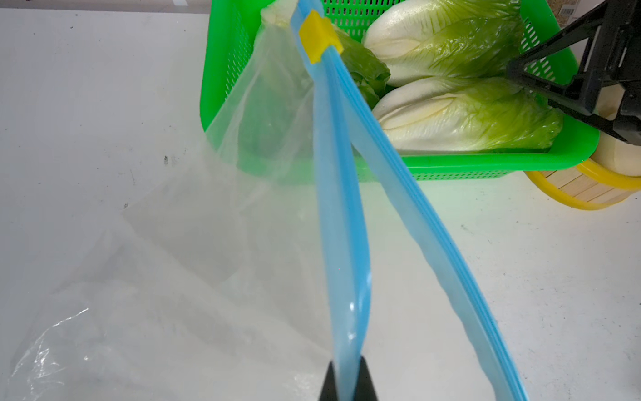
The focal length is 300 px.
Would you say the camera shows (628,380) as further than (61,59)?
No

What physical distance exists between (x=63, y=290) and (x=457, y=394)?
373mm

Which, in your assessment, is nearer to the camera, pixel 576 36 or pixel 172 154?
pixel 576 36

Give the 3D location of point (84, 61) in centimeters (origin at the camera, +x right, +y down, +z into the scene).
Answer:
(-28.8, -15.9, 39.6)

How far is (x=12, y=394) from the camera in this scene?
26.8 cm

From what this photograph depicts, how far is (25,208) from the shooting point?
0.325 m

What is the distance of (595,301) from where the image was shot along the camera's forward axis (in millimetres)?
312

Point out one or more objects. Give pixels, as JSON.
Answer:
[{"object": "clear zipper bag", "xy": [239, 157]}]

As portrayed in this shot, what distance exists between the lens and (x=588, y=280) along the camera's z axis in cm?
32.0

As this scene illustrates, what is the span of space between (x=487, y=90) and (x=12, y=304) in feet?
1.549

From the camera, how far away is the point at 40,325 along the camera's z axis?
287 millimetres

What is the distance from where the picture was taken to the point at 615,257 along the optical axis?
1.084ft

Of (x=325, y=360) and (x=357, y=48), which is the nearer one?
(x=325, y=360)

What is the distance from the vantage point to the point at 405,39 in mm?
332

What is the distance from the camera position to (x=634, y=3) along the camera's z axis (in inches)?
6.80

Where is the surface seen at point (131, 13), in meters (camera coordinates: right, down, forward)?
(-0.253, -0.237, 0.431)

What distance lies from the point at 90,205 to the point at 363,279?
1.133ft

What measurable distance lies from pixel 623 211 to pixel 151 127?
57.7cm
